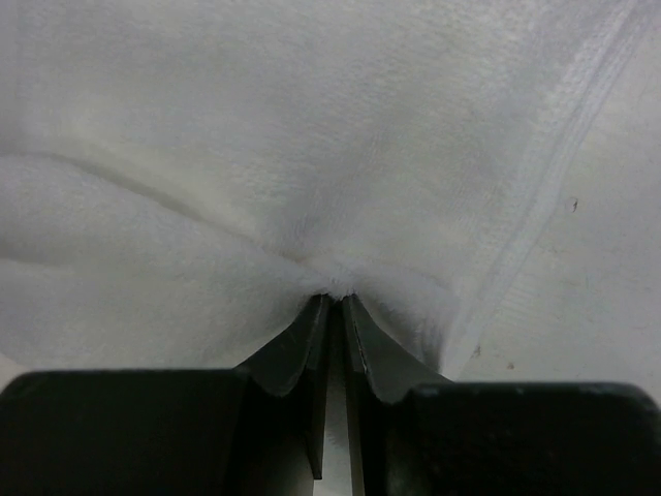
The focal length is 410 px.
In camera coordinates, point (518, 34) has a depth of 12.1 cm.
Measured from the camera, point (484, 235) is 14.3 cm away.
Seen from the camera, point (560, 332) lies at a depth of 15.3 cm.
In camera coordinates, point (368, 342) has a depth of 9.7 cm.
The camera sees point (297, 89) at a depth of 12.9 cm.
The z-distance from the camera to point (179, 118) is 13.5 cm.
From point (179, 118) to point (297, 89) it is 4.1 cm.
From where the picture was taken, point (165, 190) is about 14.0 cm away.
